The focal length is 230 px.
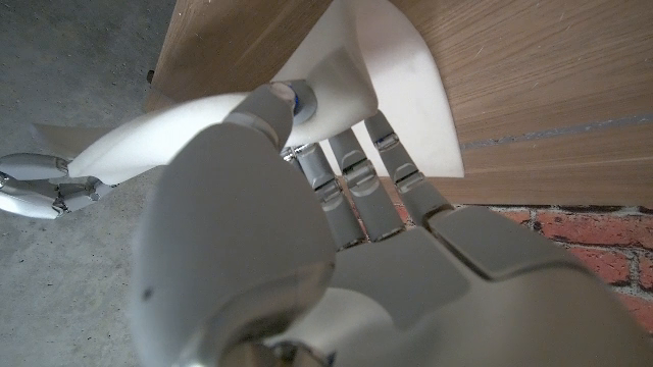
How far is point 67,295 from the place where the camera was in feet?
2.081

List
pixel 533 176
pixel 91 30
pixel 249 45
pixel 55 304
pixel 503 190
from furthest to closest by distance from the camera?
pixel 91 30
pixel 55 304
pixel 503 190
pixel 533 176
pixel 249 45

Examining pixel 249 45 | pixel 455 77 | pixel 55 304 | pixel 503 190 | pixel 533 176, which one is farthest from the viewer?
pixel 55 304

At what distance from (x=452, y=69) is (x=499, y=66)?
0.051 metres

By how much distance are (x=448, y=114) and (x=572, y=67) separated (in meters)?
0.135

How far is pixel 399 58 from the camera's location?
0.303 metres

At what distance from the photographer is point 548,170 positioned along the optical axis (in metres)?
0.415

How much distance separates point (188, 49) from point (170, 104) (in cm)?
29.7

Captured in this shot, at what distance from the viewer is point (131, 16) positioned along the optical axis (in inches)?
30.38

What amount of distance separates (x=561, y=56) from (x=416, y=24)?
16.2 centimetres

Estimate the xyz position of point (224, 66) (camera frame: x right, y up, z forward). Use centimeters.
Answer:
(-18.9, 22.1, 44.3)

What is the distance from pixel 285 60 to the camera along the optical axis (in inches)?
15.02

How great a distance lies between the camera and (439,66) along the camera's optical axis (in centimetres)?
30.8

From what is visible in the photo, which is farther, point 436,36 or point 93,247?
point 93,247

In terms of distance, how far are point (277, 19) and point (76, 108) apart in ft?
2.499

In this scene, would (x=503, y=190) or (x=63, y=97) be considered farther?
(x=63, y=97)

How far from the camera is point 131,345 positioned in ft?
2.376

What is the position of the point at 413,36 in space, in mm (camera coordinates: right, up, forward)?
(114, 175, 280)

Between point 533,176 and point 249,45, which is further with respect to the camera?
point 533,176

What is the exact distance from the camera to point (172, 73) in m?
0.522

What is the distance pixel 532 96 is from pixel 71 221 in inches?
41.86

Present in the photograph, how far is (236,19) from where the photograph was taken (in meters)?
0.341

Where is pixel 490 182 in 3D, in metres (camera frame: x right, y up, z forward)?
(0.377, 0.014, 0.508)
